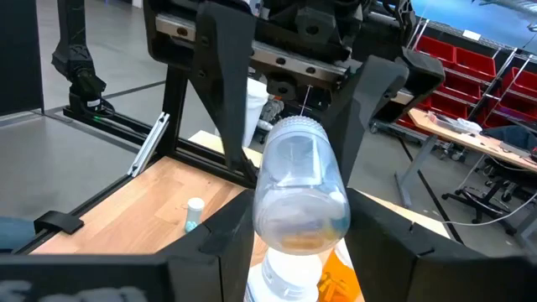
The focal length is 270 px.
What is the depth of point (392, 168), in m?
3.192
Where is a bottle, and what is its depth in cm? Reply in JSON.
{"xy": [300, 204], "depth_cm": 8.0}
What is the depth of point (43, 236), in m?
0.381
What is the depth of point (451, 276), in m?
0.048
